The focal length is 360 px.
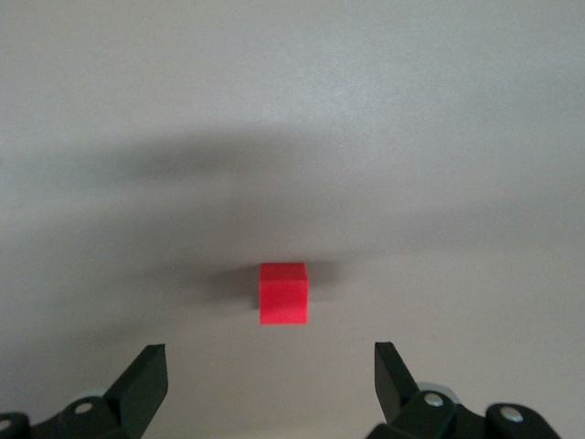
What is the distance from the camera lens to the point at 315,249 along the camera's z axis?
282mm

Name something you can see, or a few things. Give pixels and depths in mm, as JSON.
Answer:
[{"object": "red cube", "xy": [284, 293], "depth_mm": 254}]

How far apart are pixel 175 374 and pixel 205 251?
11.6 cm

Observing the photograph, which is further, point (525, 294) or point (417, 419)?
point (525, 294)

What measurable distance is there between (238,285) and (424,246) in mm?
154

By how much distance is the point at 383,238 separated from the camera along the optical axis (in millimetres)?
283

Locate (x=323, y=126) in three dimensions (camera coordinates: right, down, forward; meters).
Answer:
(0.021, -0.069, 0.259)

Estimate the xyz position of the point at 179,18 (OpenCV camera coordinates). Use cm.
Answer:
(-7.7, -13.6, 23.6)

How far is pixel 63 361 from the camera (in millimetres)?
292

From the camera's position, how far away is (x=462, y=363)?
1.036ft

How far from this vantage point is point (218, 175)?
0.263m

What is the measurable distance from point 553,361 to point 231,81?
369 millimetres

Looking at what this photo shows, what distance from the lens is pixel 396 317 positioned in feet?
0.986

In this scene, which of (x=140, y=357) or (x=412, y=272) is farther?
(x=412, y=272)

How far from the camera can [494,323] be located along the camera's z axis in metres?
0.308

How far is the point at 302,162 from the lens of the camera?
0.264m

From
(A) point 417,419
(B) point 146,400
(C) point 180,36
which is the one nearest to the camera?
(A) point 417,419

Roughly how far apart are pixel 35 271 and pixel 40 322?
44 millimetres
